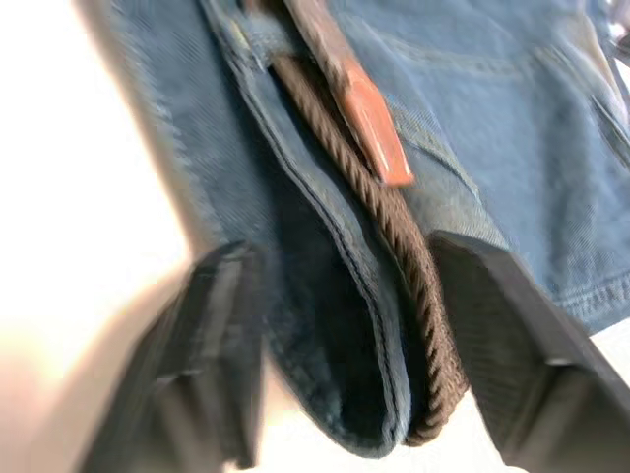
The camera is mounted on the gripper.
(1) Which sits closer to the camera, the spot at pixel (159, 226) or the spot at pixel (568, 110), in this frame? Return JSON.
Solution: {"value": "spot at pixel (159, 226)"}
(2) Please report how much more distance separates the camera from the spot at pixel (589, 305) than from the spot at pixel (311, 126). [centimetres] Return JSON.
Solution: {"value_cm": 6.3}
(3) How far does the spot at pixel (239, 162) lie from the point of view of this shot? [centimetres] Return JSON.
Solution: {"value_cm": 10.2}
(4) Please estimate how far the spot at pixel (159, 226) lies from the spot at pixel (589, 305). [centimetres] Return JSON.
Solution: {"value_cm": 17.2}
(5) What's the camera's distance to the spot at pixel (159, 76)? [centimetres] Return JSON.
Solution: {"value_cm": 11.5}
